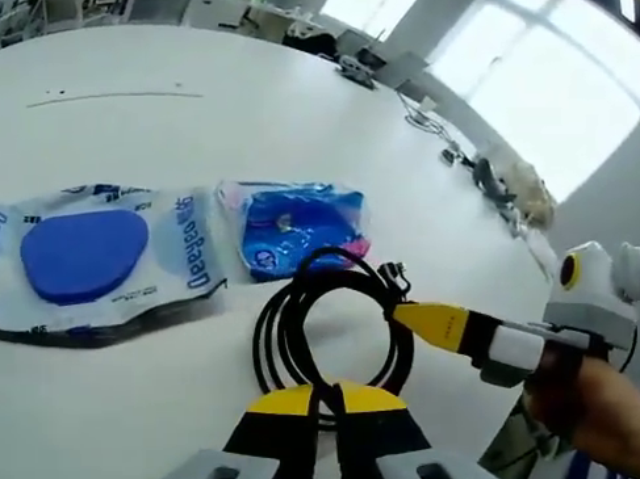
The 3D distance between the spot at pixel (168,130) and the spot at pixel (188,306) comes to 222 mm.
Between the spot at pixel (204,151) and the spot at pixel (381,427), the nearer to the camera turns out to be the spot at pixel (381,427).
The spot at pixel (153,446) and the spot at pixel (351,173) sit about 385 mm from each other.
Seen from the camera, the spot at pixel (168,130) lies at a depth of 275 mm.
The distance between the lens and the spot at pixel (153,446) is 103 mm.
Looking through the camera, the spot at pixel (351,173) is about 394 mm away.
